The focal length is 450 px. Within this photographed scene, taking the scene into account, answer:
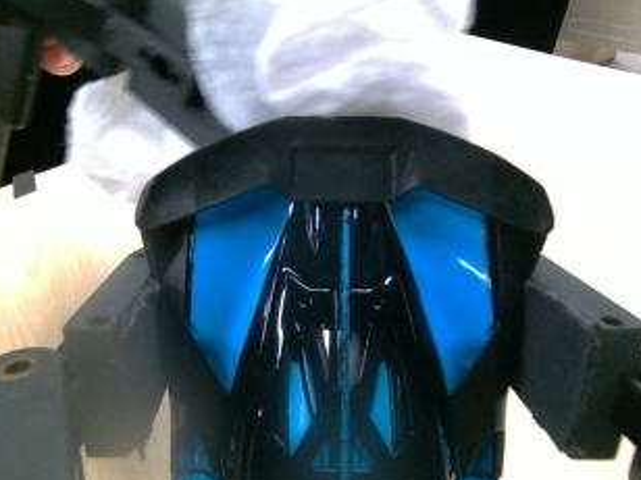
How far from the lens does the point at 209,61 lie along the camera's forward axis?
7.5 cm

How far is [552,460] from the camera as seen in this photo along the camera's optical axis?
18.4cm

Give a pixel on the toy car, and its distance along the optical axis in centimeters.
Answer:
[344,296], 7.5 centimeters

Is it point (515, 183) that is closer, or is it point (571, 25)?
point (515, 183)

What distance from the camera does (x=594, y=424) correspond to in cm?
7.0

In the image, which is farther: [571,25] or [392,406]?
[571,25]

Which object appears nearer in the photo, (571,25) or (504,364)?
(504,364)

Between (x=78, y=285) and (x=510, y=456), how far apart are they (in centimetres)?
27.3

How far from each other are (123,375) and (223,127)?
47mm

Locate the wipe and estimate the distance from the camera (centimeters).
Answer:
(327,57), 7.6 centimeters

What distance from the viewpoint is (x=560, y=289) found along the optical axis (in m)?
0.075

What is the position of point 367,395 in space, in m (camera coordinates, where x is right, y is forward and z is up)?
(0.008, 0.076, -0.026)

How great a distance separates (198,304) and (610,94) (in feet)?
1.467

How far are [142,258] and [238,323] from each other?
0.026m

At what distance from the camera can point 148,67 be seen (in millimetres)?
88

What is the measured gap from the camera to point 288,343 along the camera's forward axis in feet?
0.248

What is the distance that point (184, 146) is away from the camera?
0.306ft

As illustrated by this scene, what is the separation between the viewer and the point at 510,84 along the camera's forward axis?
445mm

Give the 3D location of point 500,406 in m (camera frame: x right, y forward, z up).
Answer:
(0.030, 0.079, -0.028)
